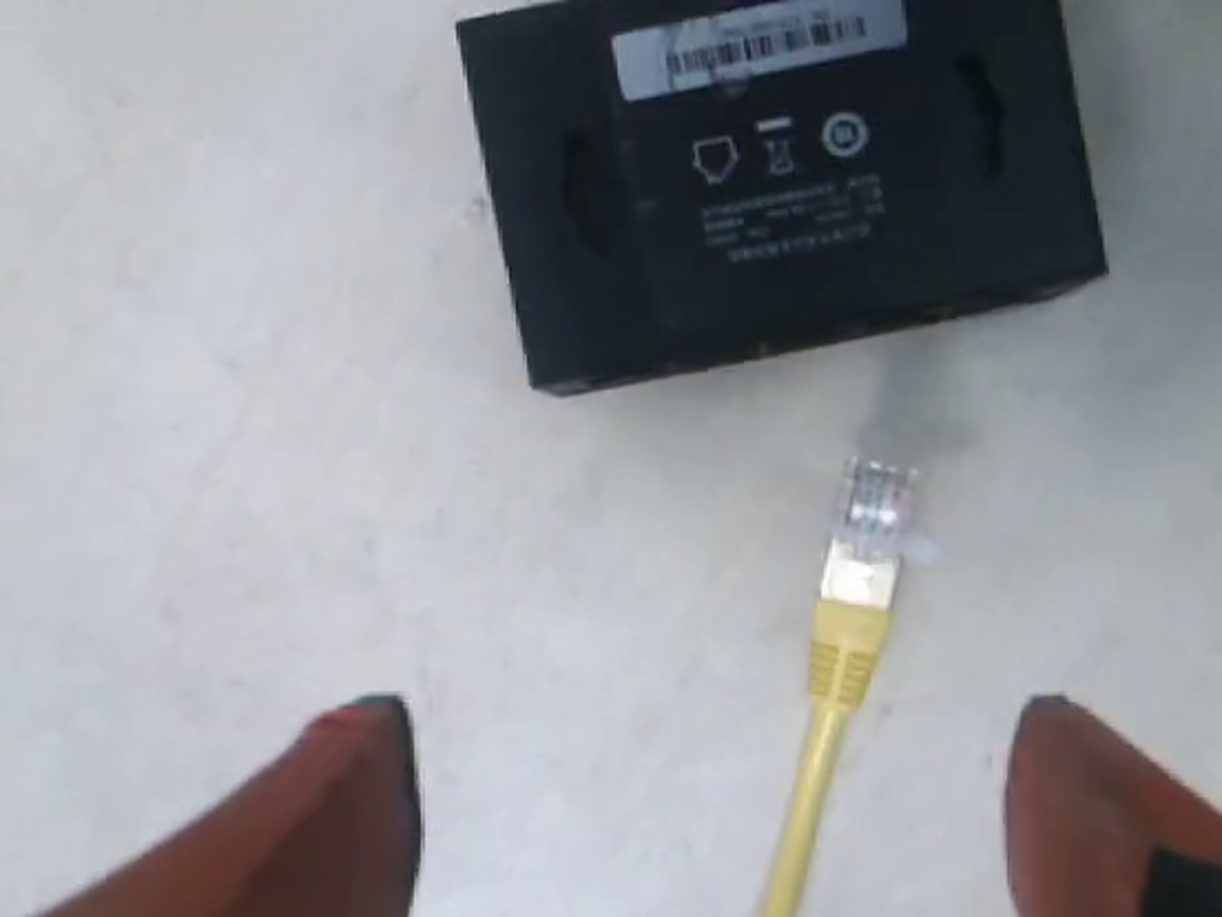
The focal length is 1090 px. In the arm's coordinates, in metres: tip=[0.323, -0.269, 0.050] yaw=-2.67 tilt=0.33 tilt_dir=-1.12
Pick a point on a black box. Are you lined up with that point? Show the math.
Black box: pixel (731, 182)
Going straight down, the gripper lands at: (711, 664)
Error right in the picture: about 0.002 m
Error up in the picture: about 0.072 m
Picture right, in the arm's axes = (cos(yaw), sin(yaw)) = (cos(-2.67), sin(-2.67)) = (-0.891, -0.454)
Picture up, in the arm's axes = (-sin(yaw), cos(yaw)) = (0.454, -0.891)
Move = error right * picture right + error up * picture up = 0.002 * (-0.891, -0.454) + 0.072 * (0.454, -0.891) = (0.031, -0.065) m
Target = tip + move = (0.323, -0.269) + (0.031, -0.065) = (0.354, -0.334) m
Length of the move = sqrt(0.031^2 + (-0.065)^2) = 0.072 m
Lined up (within 0.02 m)? 0.072 >= 0.02, so no
